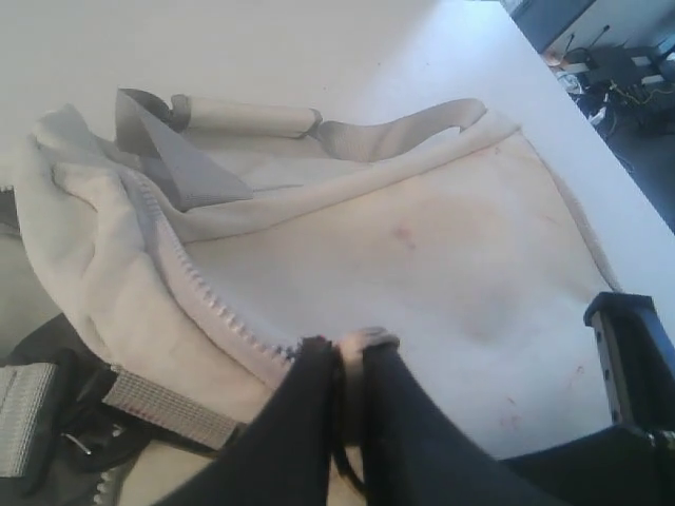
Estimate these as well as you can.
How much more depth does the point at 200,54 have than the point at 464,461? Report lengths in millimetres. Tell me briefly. Roughly 425 millimeters.
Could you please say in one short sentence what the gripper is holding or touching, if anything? The gripper is touching the pale fabric item near its zipper.
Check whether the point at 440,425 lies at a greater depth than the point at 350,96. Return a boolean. false
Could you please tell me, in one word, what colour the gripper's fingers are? Black
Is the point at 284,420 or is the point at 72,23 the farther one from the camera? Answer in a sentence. That would be the point at 72,23.
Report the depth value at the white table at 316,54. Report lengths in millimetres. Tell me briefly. About 579 millimeters from the camera.
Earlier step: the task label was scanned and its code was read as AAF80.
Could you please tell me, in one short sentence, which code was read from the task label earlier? The code read from the task label was AAF80.
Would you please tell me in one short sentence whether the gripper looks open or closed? The gripper looks closed, with its fingertips close together.
